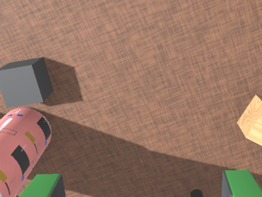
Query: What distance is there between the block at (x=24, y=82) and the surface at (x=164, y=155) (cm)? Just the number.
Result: 16.5
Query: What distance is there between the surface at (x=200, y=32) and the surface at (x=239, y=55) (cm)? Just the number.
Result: 4.6
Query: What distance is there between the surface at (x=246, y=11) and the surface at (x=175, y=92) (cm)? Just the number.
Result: 10.3
